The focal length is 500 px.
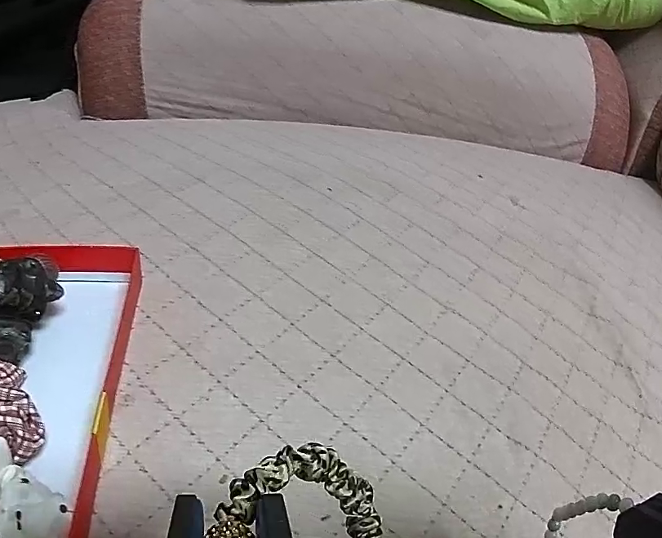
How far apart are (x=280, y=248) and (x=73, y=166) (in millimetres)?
246

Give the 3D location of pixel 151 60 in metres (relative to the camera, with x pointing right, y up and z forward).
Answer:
(-0.207, 0.271, 0.566)

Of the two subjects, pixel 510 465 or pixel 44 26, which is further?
pixel 44 26

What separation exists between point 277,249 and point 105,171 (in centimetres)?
20.6

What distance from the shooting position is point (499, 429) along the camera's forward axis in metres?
0.281

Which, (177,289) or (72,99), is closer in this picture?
(177,289)

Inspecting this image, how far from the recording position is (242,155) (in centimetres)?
50.0

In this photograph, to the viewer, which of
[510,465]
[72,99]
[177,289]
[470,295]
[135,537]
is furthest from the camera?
[72,99]

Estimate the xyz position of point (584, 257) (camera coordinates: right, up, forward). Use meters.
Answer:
(0.252, 0.023, 0.455)

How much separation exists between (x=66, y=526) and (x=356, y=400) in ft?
0.566

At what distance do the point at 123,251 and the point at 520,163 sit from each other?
1.639 feet

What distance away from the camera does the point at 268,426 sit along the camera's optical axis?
10.05 inches

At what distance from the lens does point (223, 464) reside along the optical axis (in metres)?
0.232

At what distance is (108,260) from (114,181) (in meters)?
0.152

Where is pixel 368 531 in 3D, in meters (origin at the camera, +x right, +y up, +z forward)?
(0.013, -0.075, 0.132)

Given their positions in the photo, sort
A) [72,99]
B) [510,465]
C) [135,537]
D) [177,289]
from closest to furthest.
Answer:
[135,537]
[510,465]
[177,289]
[72,99]

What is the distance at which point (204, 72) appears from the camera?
58.3 centimetres

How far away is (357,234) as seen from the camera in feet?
1.349

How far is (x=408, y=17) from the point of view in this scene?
1.950 ft

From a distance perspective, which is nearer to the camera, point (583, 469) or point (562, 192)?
point (583, 469)

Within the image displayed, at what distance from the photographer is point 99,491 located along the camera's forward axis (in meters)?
0.203

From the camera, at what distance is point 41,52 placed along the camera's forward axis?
58.1 centimetres

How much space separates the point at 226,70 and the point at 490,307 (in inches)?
16.70
